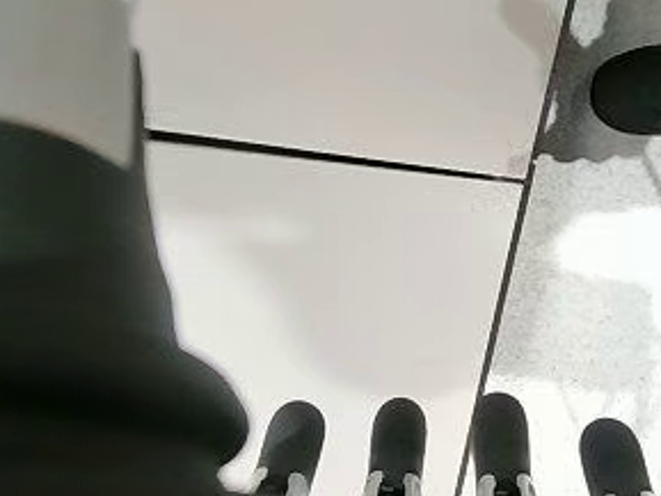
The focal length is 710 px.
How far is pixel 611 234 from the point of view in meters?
0.59

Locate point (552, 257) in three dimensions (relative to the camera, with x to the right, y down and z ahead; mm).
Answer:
(197, 9, 613)

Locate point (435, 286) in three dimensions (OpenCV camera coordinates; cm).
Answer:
(6.7, 2.5, 44.5)

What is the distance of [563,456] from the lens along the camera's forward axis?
0.62 meters

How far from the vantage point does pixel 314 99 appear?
292mm

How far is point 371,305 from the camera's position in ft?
1.24

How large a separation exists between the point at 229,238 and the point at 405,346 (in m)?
0.19

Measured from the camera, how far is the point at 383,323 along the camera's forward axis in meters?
0.40

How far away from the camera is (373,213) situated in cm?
35.8

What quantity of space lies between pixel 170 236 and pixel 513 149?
1.050 ft

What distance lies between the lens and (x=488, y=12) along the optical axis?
1.343 feet

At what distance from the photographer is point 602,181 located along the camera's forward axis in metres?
0.59

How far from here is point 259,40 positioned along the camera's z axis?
0.26 meters

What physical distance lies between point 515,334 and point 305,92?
0.41m

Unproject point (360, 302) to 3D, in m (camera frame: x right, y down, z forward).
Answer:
(0.016, 0.029, 0.367)
